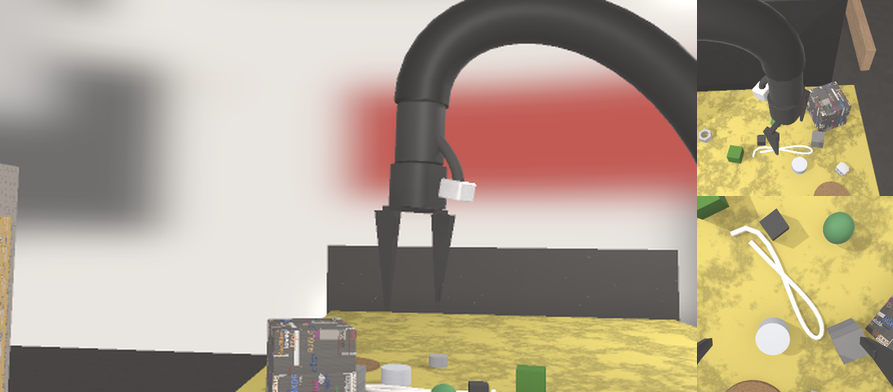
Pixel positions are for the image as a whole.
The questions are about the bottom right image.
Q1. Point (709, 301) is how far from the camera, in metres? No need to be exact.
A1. 0.24 metres

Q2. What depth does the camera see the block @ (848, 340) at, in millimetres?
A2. 220 millimetres

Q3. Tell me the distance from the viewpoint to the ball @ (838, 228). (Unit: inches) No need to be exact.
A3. 8 inches

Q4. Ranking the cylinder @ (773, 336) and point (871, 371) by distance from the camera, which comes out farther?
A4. point (871, 371)

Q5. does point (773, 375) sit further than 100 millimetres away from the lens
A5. yep

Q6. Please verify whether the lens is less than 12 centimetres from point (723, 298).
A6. nope

